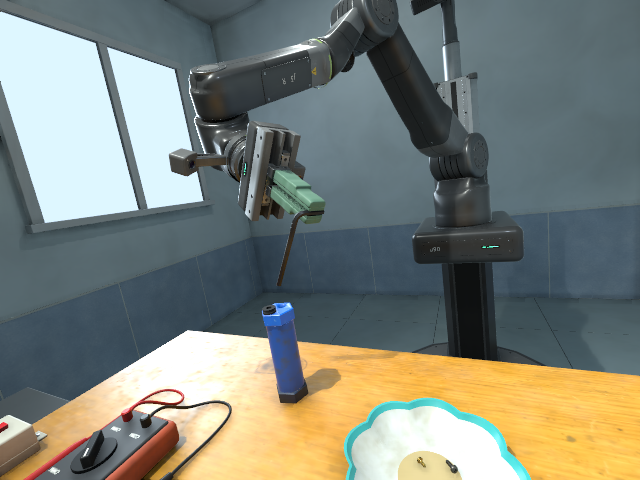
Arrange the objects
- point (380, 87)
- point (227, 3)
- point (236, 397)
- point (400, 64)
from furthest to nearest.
point (227, 3), point (380, 87), point (400, 64), point (236, 397)

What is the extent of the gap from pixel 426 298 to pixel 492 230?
170.4cm

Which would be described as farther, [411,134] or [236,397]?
[411,134]

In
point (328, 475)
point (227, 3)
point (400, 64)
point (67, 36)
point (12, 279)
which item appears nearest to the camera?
point (328, 475)

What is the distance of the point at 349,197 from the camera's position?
246.1 centimetres

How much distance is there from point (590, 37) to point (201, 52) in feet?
8.848

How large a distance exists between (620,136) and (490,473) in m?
2.316

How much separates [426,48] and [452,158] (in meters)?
1.674

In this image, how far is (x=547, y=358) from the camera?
4.706 ft

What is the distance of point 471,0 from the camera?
1849mm

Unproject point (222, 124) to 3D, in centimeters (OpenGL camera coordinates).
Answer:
(-13.1, 15.6, -40.2)

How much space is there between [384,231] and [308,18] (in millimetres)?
1736

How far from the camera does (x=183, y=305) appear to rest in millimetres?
2210

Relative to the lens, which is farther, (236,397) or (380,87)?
(380,87)

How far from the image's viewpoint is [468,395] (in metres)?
0.287

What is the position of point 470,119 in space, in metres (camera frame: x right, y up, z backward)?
(0.468, 0.375, -0.929)

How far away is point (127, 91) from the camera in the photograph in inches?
75.93

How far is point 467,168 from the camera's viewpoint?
758 mm

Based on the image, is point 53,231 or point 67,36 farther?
point 67,36

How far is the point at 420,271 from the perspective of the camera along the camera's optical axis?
2346 millimetres

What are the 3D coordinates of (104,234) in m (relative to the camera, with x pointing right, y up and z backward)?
(-1.271, 0.032, -1.762)

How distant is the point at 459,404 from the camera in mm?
278

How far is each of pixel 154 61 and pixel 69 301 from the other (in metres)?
1.667
